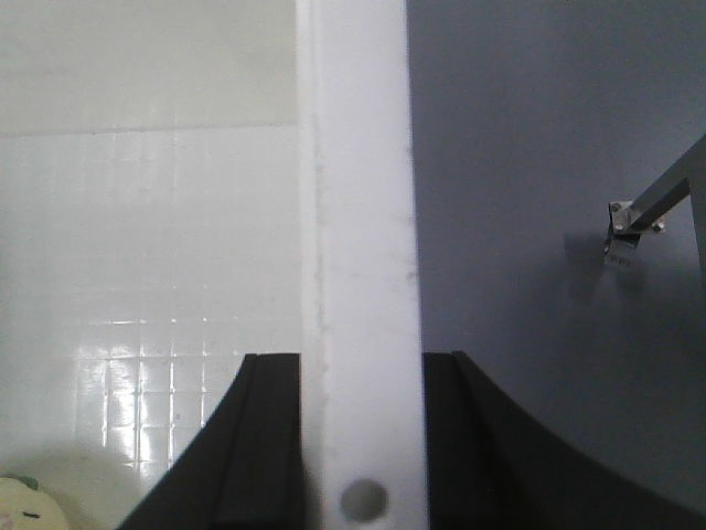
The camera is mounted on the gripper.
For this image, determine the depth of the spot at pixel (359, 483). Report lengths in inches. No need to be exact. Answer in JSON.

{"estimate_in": 3}

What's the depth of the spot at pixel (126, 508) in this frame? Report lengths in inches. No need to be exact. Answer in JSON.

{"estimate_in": 11}

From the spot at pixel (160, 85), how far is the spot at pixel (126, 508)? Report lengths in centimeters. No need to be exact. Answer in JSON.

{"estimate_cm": 22}

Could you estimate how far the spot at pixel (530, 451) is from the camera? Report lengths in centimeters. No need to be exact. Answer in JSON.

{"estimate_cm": 8}

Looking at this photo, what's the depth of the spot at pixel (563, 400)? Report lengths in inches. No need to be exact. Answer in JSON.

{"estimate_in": 44}

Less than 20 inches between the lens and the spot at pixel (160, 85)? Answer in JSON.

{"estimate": true}

